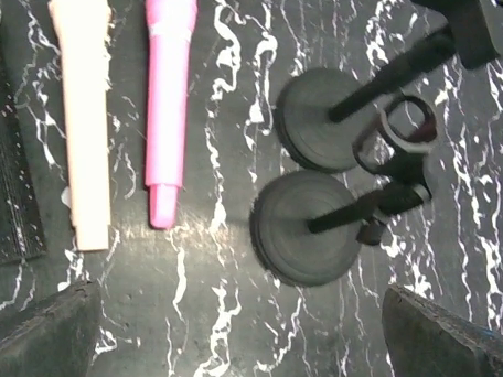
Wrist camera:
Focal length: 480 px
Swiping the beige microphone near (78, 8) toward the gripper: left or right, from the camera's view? Right.
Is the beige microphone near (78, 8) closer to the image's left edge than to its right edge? Yes.
